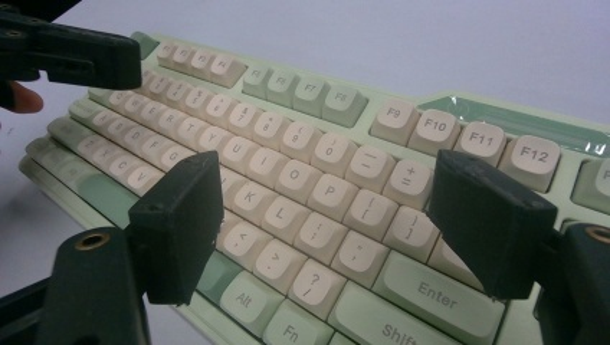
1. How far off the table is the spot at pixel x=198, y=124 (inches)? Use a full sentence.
Measured up from the table, the spot at pixel x=198, y=124 is at 1.3 inches.
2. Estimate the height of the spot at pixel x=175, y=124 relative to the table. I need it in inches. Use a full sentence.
Measured up from the table, the spot at pixel x=175, y=124 is at 1.2 inches.
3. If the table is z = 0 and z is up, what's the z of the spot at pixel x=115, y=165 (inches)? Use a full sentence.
Relative to the table, the height of the spot at pixel x=115, y=165 is 1.2 inches.
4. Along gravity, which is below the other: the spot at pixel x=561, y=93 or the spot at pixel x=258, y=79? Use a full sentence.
Of the spot at pixel x=561, y=93 and the spot at pixel x=258, y=79, the spot at pixel x=561, y=93 is lower.
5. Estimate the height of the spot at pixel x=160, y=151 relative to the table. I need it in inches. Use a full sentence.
Relative to the table, the height of the spot at pixel x=160, y=151 is 1.2 inches.
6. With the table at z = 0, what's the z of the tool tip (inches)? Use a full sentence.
The tool tip's height over the table is 2.1 inches.
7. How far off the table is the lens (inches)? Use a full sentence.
The camera is 6.0 inches above the table.
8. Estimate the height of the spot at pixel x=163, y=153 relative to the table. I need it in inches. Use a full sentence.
Relative to the table, the height of the spot at pixel x=163, y=153 is 1.2 inches.
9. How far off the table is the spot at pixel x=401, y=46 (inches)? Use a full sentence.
Relative to the table, the height of the spot at pixel x=401, y=46 is 0.0 inches.
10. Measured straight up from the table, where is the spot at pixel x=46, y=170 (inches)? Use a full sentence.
The spot at pixel x=46, y=170 is 0.9 inches above the table.
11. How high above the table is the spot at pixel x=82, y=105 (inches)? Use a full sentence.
The spot at pixel x=82, y=105 is 1.2 inches above the table.
